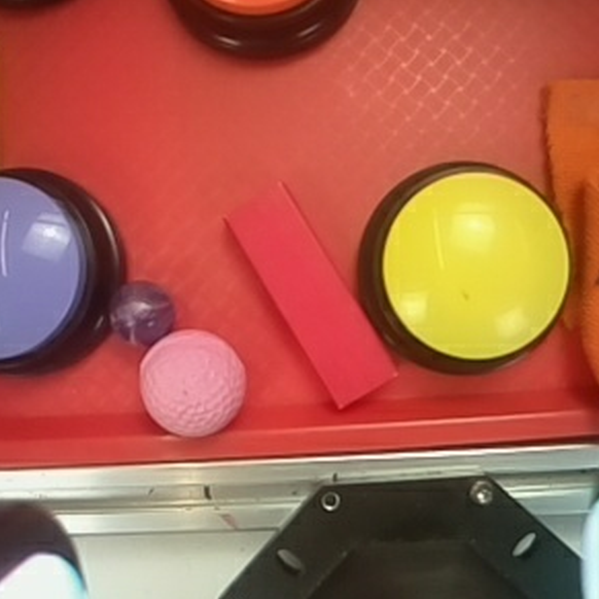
Operator: Which direction, right or left, would a robot push the golf ball @ (x=192, y=383) to get it to the blue-purple button @ (x=1, y=268)?
(A) left
(B) right
Robot: A
Operator: Can you tell me if the marble @ (x=141, y=311) is right or left of the blue-purple button @ (x=1, y=268) in this shot?
(A) left
(B) right
Robot: B
Operator: Quick one: the marble @ (x=141, y=311) wider than 2 inches?
(A) No
(B) Yes
Robot: A
